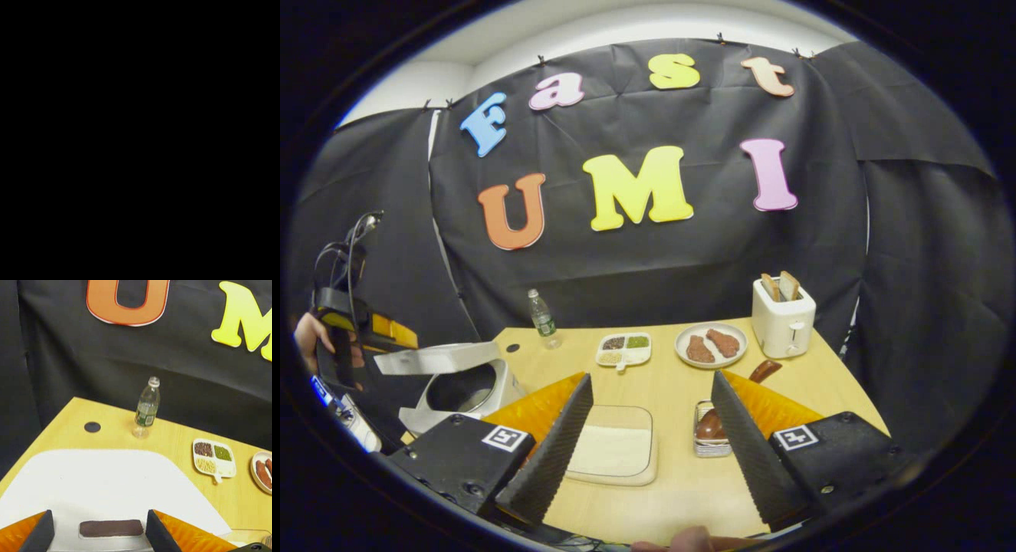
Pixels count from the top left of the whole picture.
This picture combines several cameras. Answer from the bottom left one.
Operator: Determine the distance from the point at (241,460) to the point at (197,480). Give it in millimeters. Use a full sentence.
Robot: The estimated distance from the point at (197,480) to the point at (241,460) is 215 millimeters.
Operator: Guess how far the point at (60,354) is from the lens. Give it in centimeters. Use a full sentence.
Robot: In camera coordinates, the point at (60,354) has a depth of 69.5 centimeters.
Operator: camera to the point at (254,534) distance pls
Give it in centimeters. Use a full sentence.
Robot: The point at (254,534) is at a depth of 35.0 centimeters.
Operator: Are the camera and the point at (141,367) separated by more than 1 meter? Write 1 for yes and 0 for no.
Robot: 0
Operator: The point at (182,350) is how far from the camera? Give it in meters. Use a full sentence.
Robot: The point at (182,350) sits 0.638 meters from the camera.
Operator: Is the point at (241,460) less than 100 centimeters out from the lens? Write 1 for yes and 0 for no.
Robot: 1
